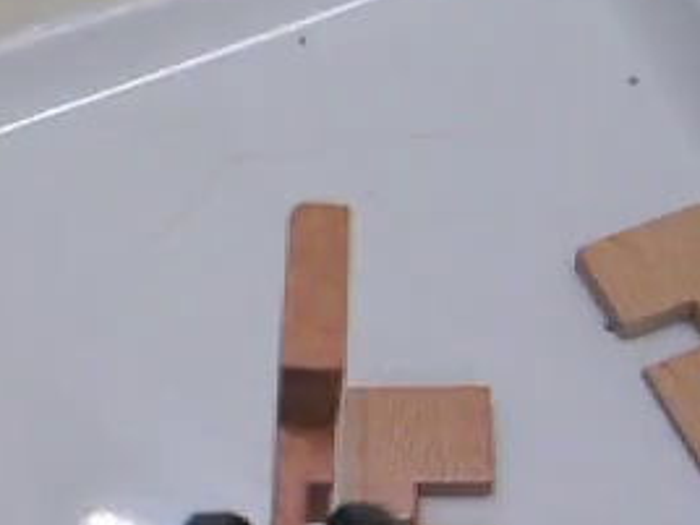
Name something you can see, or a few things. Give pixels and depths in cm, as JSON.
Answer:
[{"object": "tray", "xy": [11, 309], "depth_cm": 25.1}]

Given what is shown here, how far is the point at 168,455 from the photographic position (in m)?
0.229

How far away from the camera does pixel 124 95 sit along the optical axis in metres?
0.280

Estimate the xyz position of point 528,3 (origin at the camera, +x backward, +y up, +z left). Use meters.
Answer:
(-0.282, 0.055, -0.038)

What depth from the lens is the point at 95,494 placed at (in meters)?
0.226

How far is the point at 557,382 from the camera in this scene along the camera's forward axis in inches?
9.07

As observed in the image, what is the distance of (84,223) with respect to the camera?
0.261 meters

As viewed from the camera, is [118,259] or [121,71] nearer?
[118,259]

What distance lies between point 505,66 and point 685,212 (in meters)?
0.052

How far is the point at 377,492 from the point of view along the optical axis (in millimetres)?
217

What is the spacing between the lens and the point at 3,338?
0.811 ft

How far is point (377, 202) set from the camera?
257mm

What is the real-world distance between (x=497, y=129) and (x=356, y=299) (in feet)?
0.158

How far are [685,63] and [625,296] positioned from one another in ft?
0.195

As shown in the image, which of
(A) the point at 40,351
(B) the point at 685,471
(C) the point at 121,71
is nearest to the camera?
(B) the point at 685,471

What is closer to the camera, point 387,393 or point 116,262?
point 387,393

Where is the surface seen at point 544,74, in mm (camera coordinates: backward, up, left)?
(-271, 38, -40)
